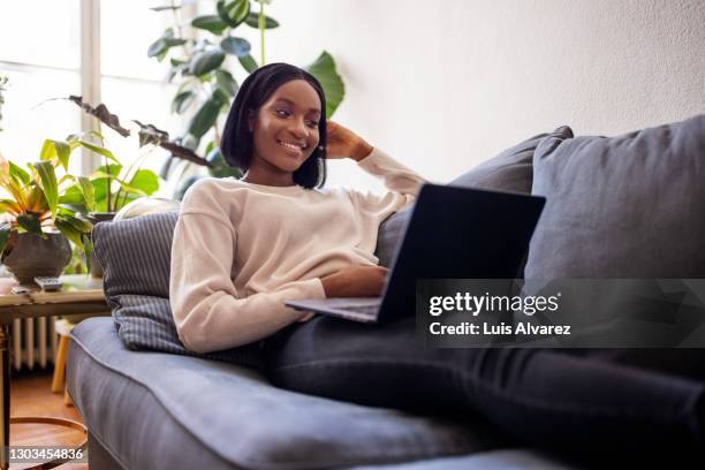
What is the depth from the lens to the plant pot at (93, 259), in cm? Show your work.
Opposite edges: (106, 212), (92, 277)
Real span parallel to the image plane ~ 18.6 cm
Span in the image = sqrt((106 - 92)**2 + (277 - 212)**2) = 66 px
Focal length ~ 630 px
Depth = focal length * real span / span in the image = 630 * 18.6 / 66 = 177.5 cm
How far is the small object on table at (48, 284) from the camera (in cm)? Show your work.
Opposite edges: (35, 283), (62, 283)
Real span parallel to the image plane ~ 6.6 cm
Span in the image = 62 - 35 = 27 px
Depth = focal length * real span / span in the image = 630 * 6.6 / 27 = 154.0 cm
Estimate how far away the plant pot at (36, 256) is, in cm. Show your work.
Opposite edges: (1, 259), (70, 259)
Real span parallel to the image plane ~ 18.2 cm
Span in the image = 70 - 1 = 69 px
Depth = focal length * real span / span in the image = 630 * 18.2 / 69 = 166.2 cm
